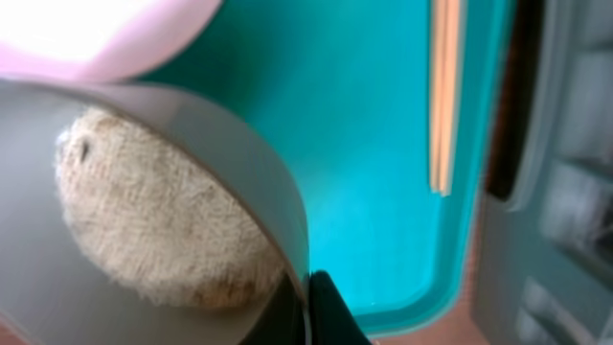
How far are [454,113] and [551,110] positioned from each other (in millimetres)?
47

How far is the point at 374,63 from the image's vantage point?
0.569 ft

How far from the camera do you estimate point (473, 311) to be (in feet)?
0.93

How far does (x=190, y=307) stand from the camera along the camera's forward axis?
0.14m

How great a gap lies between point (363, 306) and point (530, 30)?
23.0 centimetres

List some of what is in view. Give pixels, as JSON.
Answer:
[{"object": "bowl wall", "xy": [239, 144]}]

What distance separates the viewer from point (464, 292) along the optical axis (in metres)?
0.27

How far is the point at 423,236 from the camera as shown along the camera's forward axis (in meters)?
0.24

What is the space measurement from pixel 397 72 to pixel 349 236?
0.12 m

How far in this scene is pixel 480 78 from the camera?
0.17 metres

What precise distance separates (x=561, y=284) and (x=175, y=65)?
24.3cm

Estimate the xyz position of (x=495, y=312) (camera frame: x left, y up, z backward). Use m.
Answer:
(-0.149, -0.111, -0.246)

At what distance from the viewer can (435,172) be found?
0.677ft

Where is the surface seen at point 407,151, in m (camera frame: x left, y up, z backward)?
(-0.064, 0.014, -0.201)

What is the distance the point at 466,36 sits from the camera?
16.5cm

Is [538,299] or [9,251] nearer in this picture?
[9,251]

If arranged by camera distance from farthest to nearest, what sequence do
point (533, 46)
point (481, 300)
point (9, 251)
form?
point (481, 300), point (533, 46), point (9, 251)

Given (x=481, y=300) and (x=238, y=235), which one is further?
(x=481, y=300)
